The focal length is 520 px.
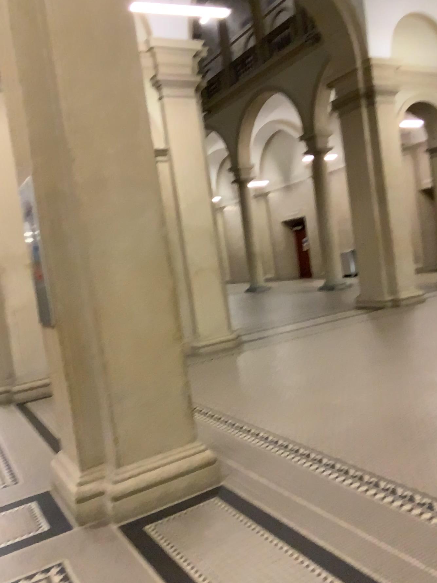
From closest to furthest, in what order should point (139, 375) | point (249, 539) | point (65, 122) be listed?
point (249, 539) < point (65, 122) < point (139, 375)

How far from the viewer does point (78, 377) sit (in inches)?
129

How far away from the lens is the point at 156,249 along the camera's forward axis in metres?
3.29

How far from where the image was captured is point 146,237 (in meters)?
3.26

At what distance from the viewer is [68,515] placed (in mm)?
3145

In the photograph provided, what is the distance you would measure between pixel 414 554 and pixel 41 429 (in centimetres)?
367

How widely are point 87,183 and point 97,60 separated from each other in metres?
0.75

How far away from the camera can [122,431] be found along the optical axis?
3230mm

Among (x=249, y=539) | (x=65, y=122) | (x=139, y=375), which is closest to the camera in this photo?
(x=249, y=539)

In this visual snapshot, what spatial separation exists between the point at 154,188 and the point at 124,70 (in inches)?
28.8

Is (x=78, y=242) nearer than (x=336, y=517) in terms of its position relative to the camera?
No

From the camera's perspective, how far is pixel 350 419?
4.05 metres

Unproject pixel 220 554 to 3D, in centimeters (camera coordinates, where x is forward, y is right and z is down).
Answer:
(251, 1, 127)

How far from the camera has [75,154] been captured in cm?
305

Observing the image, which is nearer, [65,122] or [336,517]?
[336,517]

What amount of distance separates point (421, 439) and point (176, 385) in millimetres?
1733

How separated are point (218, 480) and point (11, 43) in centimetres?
295

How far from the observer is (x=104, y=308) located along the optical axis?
10.3 feet

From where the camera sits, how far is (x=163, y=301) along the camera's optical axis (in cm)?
330

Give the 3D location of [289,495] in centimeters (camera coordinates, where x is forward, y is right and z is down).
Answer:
(300, 41, 118)

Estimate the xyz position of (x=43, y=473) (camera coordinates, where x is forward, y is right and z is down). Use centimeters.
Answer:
(397, -133, 139)

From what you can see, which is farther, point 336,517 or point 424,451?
point 424,451

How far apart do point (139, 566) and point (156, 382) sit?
108 centimetres
